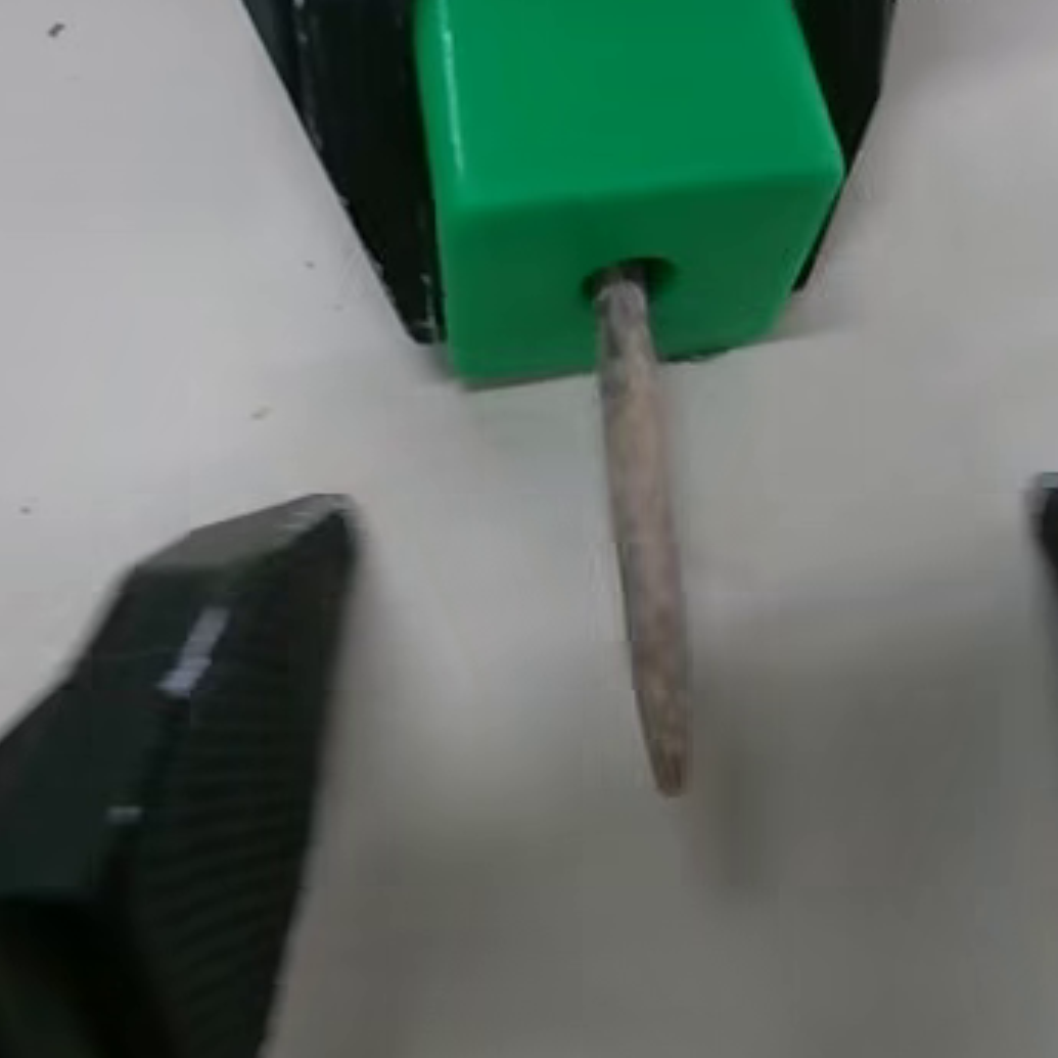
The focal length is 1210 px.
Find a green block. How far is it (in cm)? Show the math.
Location: (621, 99)
Edges: (429, 139), (819, 96)
Size in the image = √((819 − 429)² + (139 − 96)²) = 392 px
Physical size ≈ 2.8 cm
Distance = focal length × physical size ÷ size in the image = 1210 × 2.8 ÷ 392 = 8.6 cm
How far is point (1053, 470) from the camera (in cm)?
10.5
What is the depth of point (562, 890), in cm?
9.3
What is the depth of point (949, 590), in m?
0.103
